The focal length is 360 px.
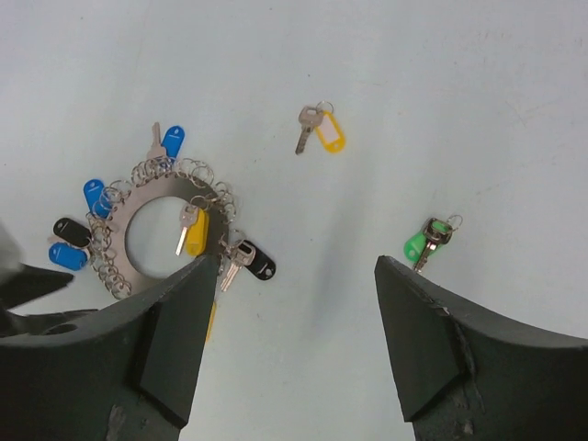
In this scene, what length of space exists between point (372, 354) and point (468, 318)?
0.843 ft

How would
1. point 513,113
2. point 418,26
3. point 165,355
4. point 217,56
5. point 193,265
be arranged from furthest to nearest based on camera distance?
point 217,56 > point 418,26 > point 513,113 > point 193,265 > point 165,355

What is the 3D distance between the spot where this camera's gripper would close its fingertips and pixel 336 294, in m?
0.195

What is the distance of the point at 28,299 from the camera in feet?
0.848

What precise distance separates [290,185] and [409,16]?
8.81 inches

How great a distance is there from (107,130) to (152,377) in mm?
400

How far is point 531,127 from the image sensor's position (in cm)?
34.0

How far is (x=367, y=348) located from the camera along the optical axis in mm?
321

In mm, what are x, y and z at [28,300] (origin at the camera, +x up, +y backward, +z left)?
(-57, -261, 198)

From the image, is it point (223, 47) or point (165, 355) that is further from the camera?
point (223, 47)

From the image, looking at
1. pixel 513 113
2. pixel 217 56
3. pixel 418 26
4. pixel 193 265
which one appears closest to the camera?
pixel 193 265

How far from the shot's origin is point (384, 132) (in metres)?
0.361

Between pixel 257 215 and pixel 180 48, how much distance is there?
0.228m

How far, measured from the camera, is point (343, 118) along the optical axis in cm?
37.1

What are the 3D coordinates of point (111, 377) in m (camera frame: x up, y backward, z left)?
(-0.029, -0.067, 0.035)

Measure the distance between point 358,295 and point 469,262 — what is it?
104mm

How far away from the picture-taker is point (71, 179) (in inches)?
15.92

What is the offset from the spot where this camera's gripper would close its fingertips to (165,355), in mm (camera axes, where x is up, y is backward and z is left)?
(-18, 55, 34)

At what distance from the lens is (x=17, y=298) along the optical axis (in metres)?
0.249

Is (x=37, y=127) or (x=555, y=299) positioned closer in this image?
(x=555, y=299)

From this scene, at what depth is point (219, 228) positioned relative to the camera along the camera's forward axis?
366 mm

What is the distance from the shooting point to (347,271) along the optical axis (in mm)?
338

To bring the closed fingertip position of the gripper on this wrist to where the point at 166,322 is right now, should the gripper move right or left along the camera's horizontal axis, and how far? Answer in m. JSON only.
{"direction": "left", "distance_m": 0.034}

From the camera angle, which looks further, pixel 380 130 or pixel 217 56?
pixel 217 56

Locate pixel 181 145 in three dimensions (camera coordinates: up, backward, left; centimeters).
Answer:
(8.5, -39.3, 12.8)

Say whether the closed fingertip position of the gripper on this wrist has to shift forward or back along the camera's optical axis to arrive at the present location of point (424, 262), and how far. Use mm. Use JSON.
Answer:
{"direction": "forward", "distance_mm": 178}

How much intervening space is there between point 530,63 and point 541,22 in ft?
0.156
